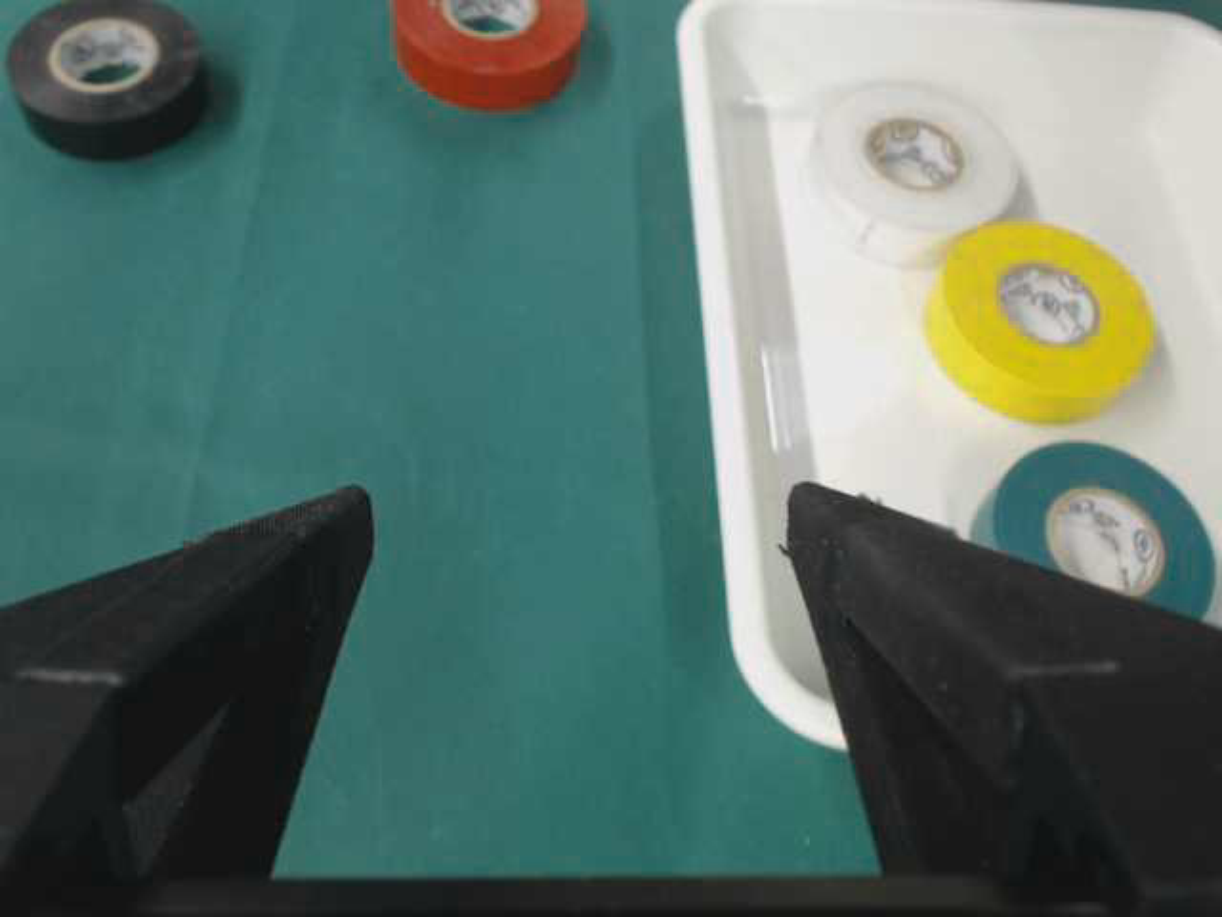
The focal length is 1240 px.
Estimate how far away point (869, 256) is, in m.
0.440
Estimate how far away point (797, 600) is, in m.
0.368
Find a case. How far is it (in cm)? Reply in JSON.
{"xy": [715, 381], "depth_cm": 37.2}
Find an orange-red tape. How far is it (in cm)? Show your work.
Location: (489, 42)
Endpoints: (398, 56), (577, 56)
Span in pixels = 577 − 398 = 179 px
Actual span ≈ 6.6 cm
Distance from the camera = focal length × actual span ÷ span in pixels = 1240 × 6.6 ÷ 179 = 45.7 cm
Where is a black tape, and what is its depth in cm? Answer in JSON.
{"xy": [105, 75], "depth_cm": 42.8}
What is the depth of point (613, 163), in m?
0.451
